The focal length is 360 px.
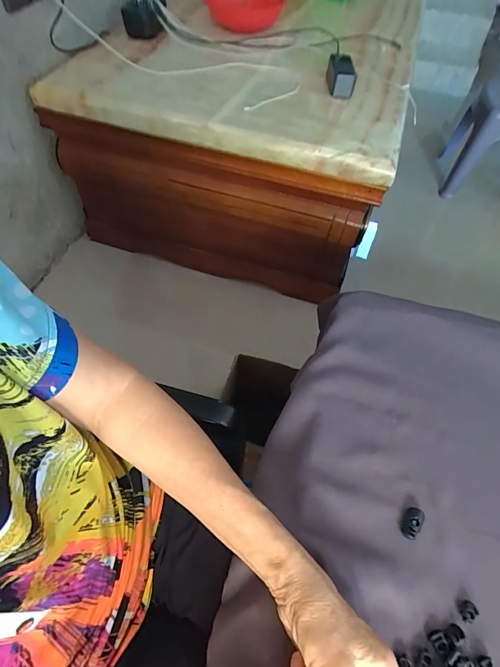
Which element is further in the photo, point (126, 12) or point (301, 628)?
point (126, 12)

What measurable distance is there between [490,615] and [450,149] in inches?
79.63

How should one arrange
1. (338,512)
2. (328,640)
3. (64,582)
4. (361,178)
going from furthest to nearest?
(361,178)
(338,512)
(64,582)
(328,640)

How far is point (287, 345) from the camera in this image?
1.35 meters

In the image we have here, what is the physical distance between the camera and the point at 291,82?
1051mm

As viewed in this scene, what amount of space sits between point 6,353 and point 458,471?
41.6cm

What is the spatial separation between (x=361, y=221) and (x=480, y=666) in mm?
865

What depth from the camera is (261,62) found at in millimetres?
1236

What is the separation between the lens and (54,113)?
3.201ft

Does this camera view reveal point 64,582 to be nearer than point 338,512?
Yes

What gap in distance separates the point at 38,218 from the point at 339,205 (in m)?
0.95

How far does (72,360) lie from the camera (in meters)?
0.26

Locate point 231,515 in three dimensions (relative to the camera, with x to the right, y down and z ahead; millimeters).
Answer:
(-14, 143, 273)

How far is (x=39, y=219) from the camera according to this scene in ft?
3.85

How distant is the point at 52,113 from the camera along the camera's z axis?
0.98 meters

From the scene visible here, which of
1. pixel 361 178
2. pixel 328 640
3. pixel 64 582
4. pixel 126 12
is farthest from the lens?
pixel 126 12

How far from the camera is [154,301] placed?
145.3 cm

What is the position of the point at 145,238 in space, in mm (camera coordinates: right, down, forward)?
(-360, -326, 1247)

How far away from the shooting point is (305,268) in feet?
3.73

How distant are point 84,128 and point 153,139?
21.9cm

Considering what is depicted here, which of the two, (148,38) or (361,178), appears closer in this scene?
(361,178)

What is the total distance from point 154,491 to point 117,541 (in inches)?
2.74

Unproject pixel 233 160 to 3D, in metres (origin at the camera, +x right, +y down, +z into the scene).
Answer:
(-0.041, -0.420, 0.897)
